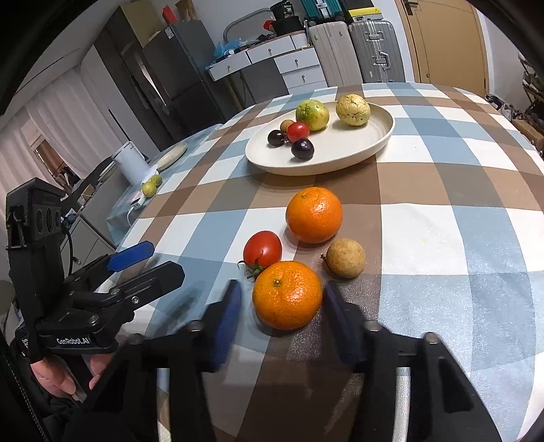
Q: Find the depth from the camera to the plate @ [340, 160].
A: Around 18.1 centimetres.
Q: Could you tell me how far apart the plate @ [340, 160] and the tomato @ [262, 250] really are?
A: Around 11.1 centimetres.
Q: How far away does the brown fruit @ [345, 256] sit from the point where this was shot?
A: Around 12.5 centimetres.
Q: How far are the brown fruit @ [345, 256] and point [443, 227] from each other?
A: Around 8.9 centimetres.
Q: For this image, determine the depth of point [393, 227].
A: Around 14.6 centimetres.
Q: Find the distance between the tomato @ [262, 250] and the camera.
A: Around 14.3 centimetres.
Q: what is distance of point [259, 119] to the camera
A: Around 43.3 centimetres.
